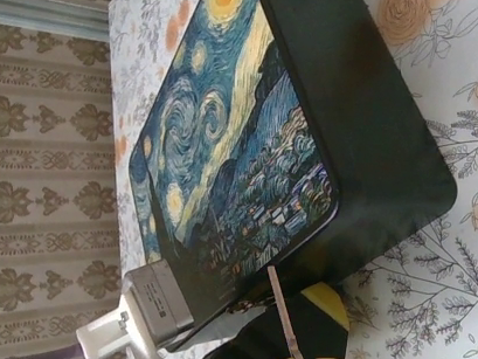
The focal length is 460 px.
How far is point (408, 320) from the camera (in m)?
0.268
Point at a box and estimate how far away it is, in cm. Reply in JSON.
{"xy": [286, 153], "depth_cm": 21.1}
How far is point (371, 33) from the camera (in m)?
0.268
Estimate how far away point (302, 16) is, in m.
0.234
